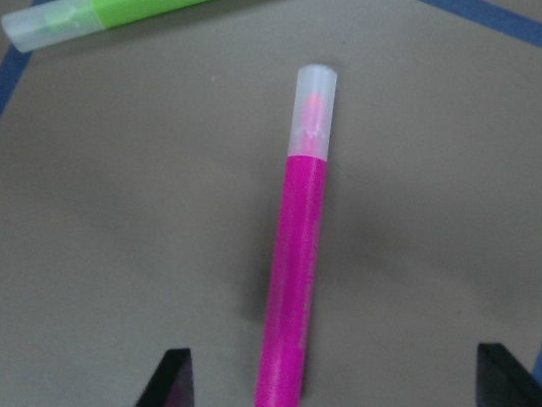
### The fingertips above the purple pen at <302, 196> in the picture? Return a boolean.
false

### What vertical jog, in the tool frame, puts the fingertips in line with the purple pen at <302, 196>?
up: 2.1 inches

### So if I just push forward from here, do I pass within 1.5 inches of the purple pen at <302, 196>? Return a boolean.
false

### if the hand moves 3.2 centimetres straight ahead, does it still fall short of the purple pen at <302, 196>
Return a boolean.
false

